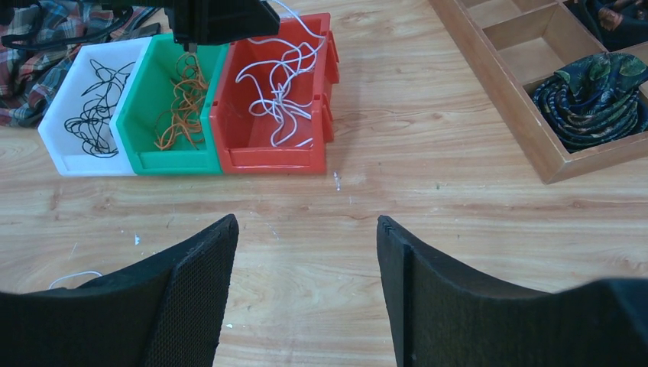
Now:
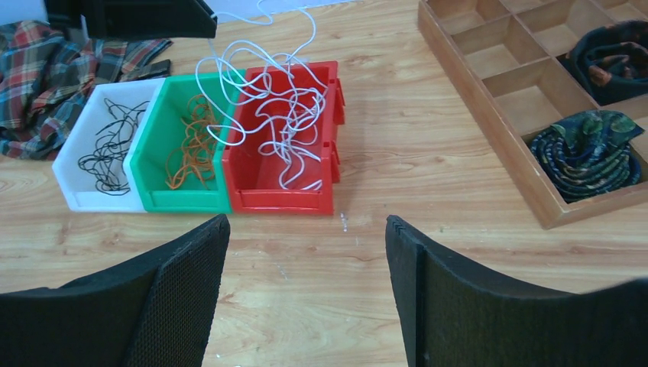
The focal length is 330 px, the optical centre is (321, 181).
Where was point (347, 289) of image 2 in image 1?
[339, 247]
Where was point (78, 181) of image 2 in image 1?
[66, 145]
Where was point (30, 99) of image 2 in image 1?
[17, 65]
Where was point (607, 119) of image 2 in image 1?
[616, 62]
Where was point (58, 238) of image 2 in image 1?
[50, 204]
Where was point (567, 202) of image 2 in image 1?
[570, 152]
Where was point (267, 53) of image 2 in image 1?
hidden
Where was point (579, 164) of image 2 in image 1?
[584, 112]
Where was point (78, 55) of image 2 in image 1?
[65, 20]
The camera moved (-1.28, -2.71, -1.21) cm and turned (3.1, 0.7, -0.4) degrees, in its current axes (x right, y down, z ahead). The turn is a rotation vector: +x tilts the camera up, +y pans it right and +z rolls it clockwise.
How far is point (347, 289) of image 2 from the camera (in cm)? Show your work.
Match in image 1: (339, 247)
Lens distortion: small
Without the rotation = (339, 247) rotated by (-3.1, -0.7, 0.4) degrees = (335, 266)
Shift in y = 266 − 289 = -23 px
Pixels from centre = 266 − 181 = 85 px
Depth = (focal length × move down − pixels from centre × move ahead) / shift = (330 × (-2.71) − 85 × (-1.21)) / (-23) = (-894.3 − (-102.85)) / (-23) = -791.45 / (-23) = 34.4 cm
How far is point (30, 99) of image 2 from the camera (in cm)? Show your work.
Match in image 1: (17, 65)
Lens distortion: small
Without the rotation = (17, 65) rotated by (-3.1, -0.7, 0.4) degrees = (16, 81)
Shift in y = 81 − 99 = -18 px
Pixels from centre = 81 − 181 = -100 px
Depth = (focal length × move down − pixels from centre × move ahead) / shift = (330 × (-2.71) − (-100) × (-1.21)) / (-18) = (-894.3 − 121) / (-18) = -1015.3 / (-18) = 56.4 cm
